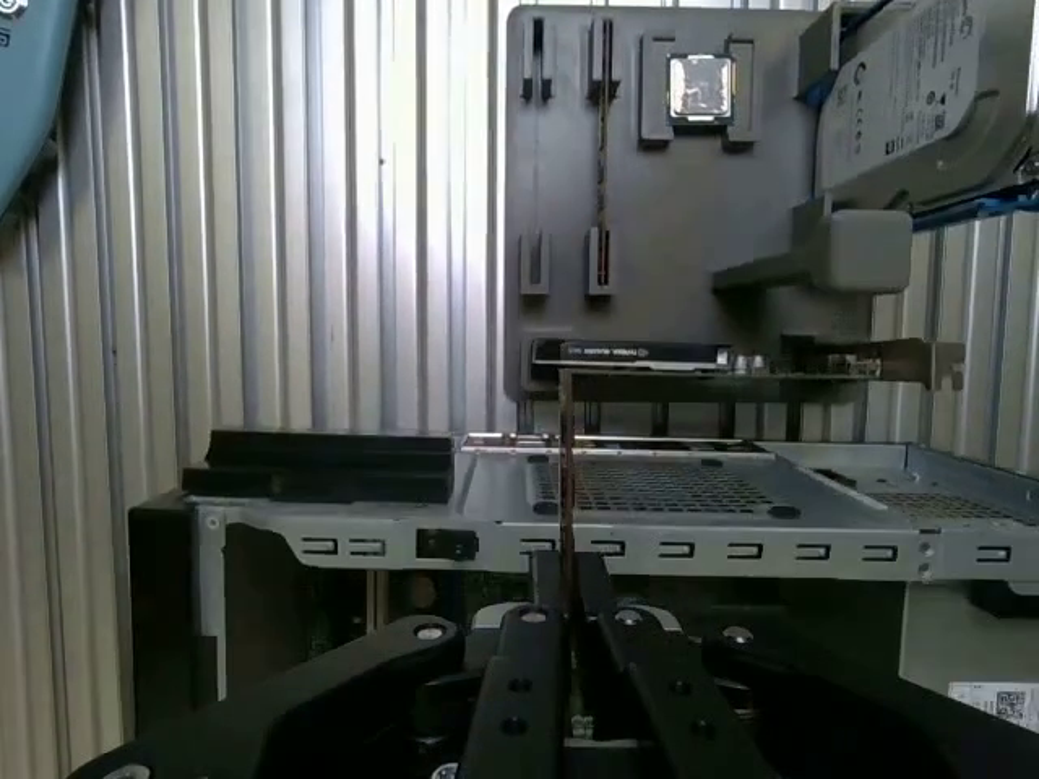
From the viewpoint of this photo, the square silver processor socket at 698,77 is 33.3 centimetres away.
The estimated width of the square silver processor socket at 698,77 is 3.3 centimetres.
